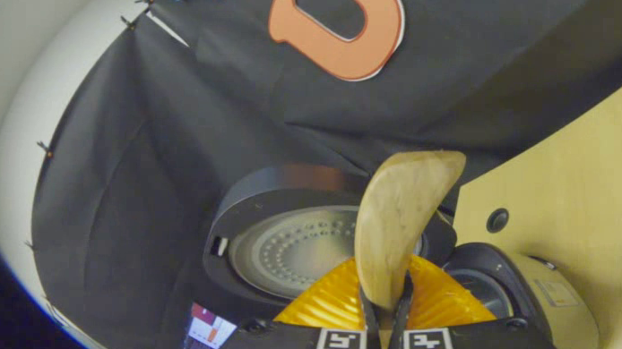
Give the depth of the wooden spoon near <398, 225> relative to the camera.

9.0 centimeters

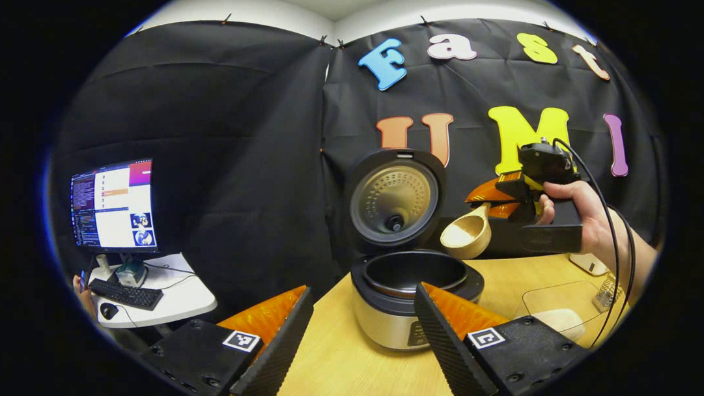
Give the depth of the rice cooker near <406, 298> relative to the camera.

25.9 centimeters

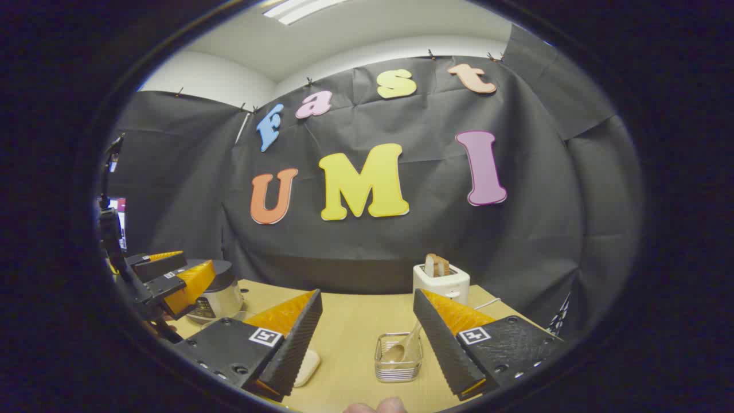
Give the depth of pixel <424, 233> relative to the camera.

64.3 centimeters

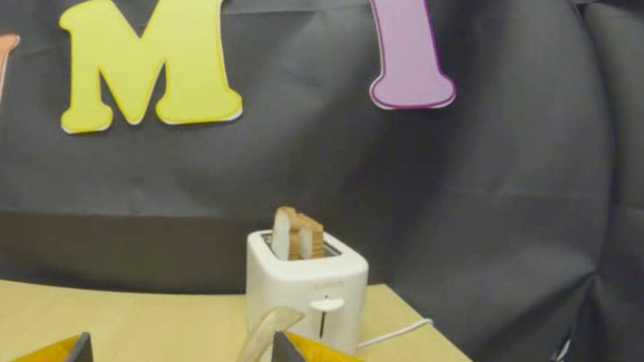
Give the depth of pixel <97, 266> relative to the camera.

59.3 centimeters

